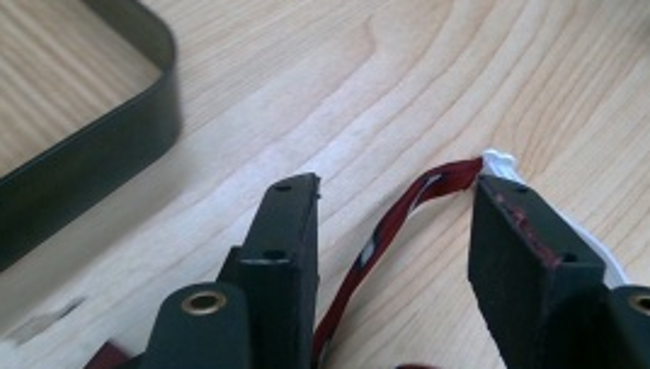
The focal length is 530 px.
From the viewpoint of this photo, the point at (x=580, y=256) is 73 millimeters away.
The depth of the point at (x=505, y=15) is 210 millimeters.
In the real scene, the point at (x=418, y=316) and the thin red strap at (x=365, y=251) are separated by 27 millimeters, point to point.
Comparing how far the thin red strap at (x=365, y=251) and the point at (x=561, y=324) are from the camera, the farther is the thin red strap at (x=365, y=251).
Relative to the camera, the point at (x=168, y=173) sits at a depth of 156 millimeters.
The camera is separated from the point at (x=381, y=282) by 149 millimeters.
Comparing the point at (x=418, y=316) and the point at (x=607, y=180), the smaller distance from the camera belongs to the point at (x=418, y=316).
